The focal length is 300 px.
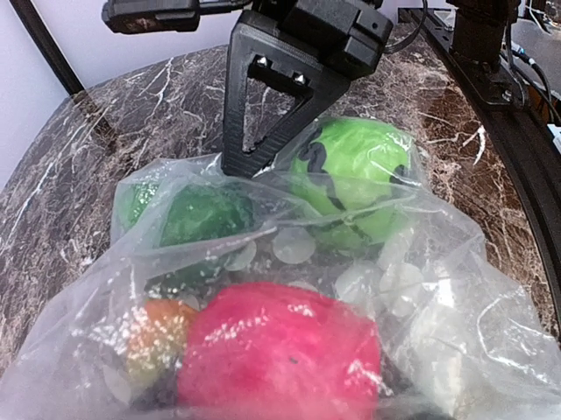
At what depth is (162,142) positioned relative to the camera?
0.32 metres

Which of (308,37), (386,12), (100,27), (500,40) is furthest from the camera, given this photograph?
(100,27)

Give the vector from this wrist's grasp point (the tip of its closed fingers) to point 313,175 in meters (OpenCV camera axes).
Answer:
(0.018, -0.072, 0.055)

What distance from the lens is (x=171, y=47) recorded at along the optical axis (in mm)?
523

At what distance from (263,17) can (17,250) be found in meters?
0.38

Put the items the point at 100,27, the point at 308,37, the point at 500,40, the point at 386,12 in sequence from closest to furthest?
the point at 308,37 < the point at 500,40 < the point at 386,12 < the point at 100,27

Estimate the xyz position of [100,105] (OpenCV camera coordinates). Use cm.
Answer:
(-29.4, -18.0, 43.2)

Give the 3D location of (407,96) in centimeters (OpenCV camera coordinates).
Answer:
(13.9, -11.8, 27.4)

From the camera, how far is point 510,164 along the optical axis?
201 mm

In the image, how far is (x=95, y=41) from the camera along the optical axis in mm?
500

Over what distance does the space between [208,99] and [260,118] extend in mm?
92

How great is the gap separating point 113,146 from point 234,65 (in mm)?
277

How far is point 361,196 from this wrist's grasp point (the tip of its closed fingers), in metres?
0.09

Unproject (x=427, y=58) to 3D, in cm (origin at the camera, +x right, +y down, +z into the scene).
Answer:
(19.5, -19.3, 31.1)

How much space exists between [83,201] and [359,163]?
0.981 feet

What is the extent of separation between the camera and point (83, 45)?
50.3 cm

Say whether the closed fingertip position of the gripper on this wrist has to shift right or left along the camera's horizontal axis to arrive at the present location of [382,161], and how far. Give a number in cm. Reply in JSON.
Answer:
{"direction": "right", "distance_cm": 5.0}

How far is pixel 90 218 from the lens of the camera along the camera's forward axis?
0.28m

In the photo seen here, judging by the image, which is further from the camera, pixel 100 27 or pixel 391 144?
pixel 100 27

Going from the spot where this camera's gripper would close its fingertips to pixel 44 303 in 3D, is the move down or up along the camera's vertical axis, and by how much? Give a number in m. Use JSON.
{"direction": "down", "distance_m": 0.037}

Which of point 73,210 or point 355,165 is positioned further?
point 73,210

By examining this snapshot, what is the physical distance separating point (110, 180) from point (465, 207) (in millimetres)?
344

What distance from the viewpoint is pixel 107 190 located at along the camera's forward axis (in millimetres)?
294

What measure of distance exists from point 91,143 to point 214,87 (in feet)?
0.63

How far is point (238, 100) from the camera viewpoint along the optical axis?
14.4cm

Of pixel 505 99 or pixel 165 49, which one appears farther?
pixel 165 49

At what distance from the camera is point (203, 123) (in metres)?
0.32
